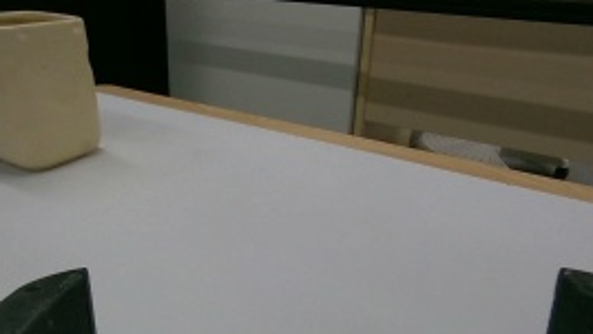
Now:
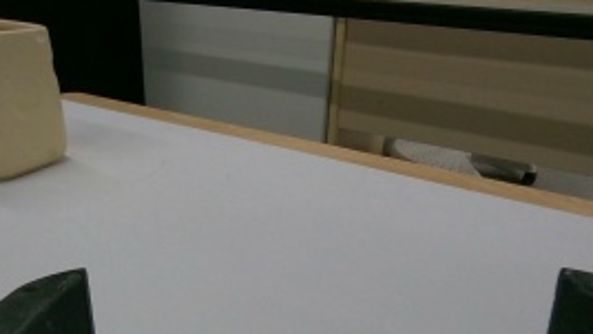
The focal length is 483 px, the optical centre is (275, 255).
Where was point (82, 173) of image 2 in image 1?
[116, 164]
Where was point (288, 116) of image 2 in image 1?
[314, 108]
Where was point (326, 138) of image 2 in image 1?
[352, 130]
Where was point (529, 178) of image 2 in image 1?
[562, 172]
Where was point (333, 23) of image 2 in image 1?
[361, 14]
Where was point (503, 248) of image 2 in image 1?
[546, 244]
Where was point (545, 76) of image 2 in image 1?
[581, 67]
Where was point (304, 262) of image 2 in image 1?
[340, 255]
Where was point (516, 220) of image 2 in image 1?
[558, 215]
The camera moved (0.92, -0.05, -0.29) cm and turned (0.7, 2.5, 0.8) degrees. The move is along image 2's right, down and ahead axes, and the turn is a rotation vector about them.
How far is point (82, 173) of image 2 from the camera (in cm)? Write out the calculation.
In image 1: (116, 164)
Lens distortion: small
With the camera's turn undone = (116, 164) rotated by (-0.7, -2.5, -0.8) degrees = (91, 171)
Disparity in x = 91 - 82 = 9 px, too small to triangulate
Depth ~ 40.8 cm
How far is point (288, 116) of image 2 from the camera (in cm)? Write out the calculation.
In image 1: (314, 108)
Lens distortion: small
With the camera's turn undone = (314, 108) rotated by (-0.7, -2.5, -0.8) degrees = (291, 114)
Disparity in x = 291 - 288 = 3 px, too small to triangulate
Depth ~ 160.1 cm
